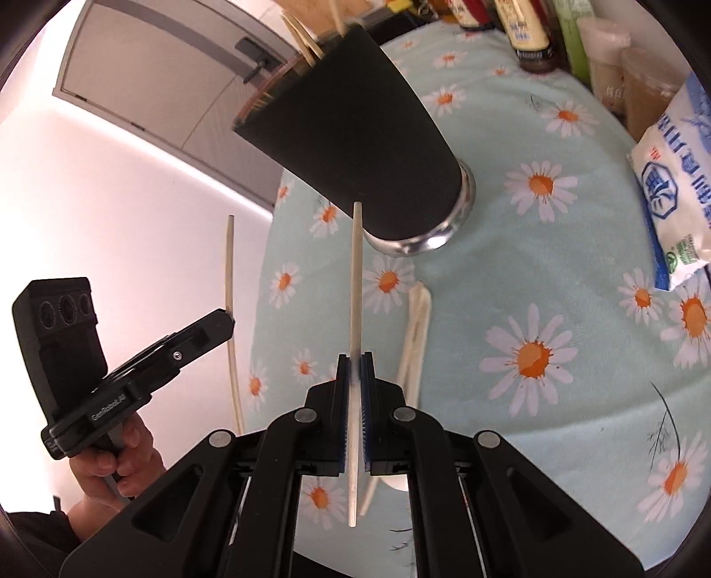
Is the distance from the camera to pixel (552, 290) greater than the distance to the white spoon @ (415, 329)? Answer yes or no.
No.
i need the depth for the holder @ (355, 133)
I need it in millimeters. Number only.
128
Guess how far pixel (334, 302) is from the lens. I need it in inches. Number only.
10.3
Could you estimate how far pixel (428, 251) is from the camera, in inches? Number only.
8.4
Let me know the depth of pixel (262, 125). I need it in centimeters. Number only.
11.9
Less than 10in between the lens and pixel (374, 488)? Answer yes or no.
Yes.
